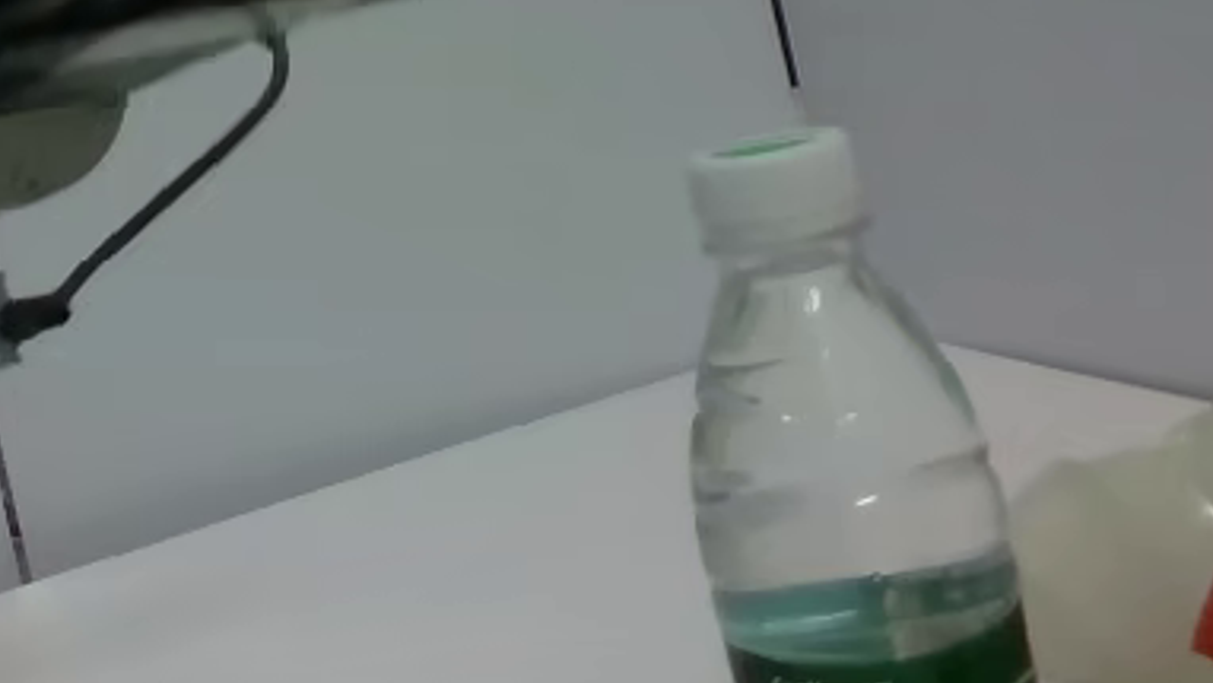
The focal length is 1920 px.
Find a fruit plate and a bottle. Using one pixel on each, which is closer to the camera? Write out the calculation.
Fruit plate: pixel (1125, 535), depth ≈ 50.3 cm
Bottle: pixel (858, 557), depth ≈ 36.7 cm
Comparison: 36.7 < 50.3
Closer to the camera: bottle
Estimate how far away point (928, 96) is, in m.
0.835
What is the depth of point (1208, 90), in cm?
69.0
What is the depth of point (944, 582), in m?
0.367
